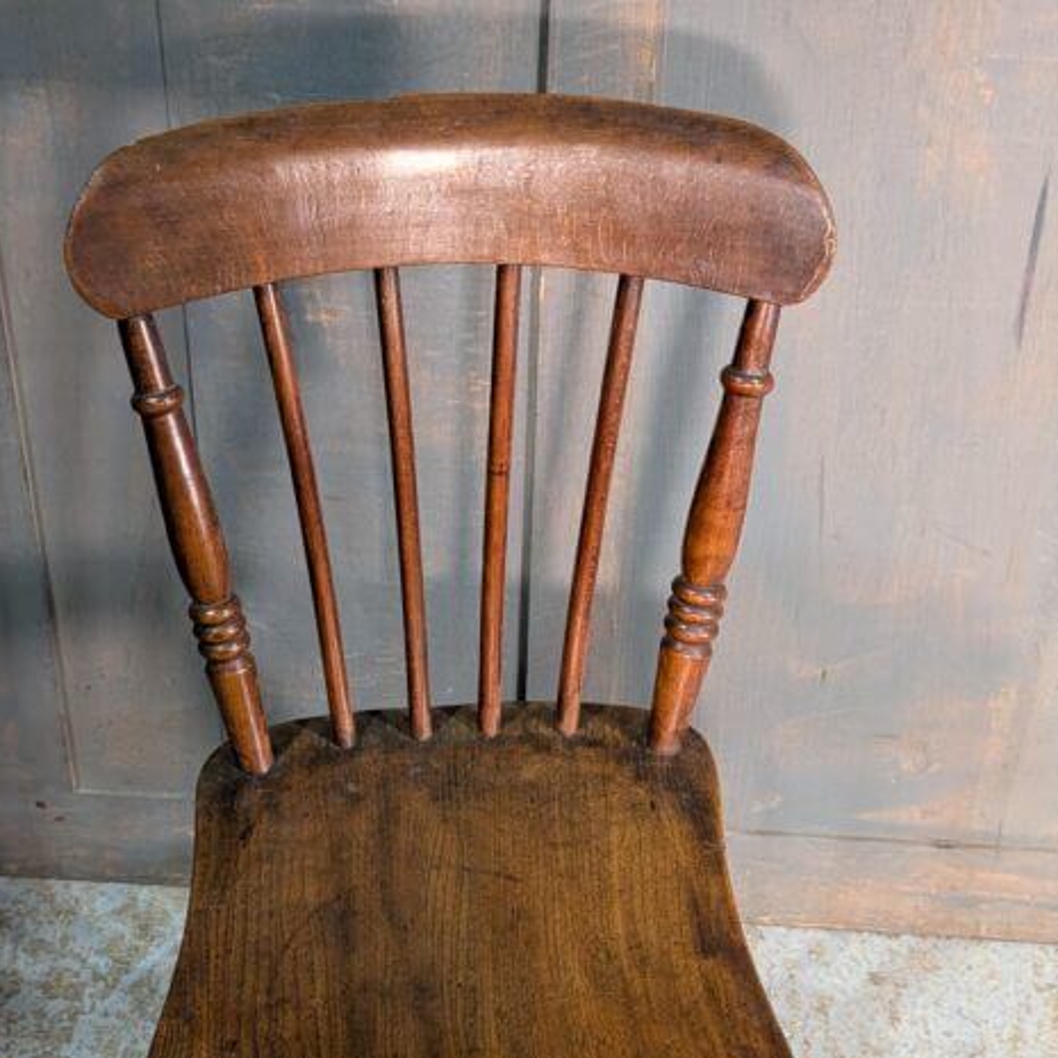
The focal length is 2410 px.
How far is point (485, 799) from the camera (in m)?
1.49
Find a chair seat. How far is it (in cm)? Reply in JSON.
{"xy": [463, 974], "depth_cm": 136.6}
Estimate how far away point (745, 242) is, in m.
1.37
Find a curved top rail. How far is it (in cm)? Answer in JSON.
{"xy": [449, 196], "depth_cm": 137.4}
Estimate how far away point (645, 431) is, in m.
1.70
